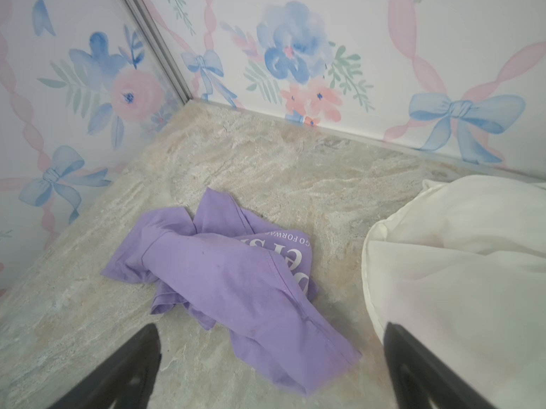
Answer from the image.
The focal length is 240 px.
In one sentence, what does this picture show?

Two pieces of fabric, one purple and one cream-white, lie on a mottled surface in front of a floral-patterned backdrop, seen from above a gripper.

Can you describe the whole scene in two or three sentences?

A crumpled purple cloth with some pale printed lettering lies on a mottled grey-beige surface, with a cream-white cloth to its right. Behind them are pale walls decorated with blue and pink flowers, ribbons and bows. Two dark gripper fingers reach in from the bottom edge.

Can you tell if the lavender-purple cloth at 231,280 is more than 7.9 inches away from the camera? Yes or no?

yes

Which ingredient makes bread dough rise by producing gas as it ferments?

Yeast

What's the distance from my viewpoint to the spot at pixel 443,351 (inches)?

8.6 inches

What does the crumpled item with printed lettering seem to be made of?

It seems to be made of soft fabric.

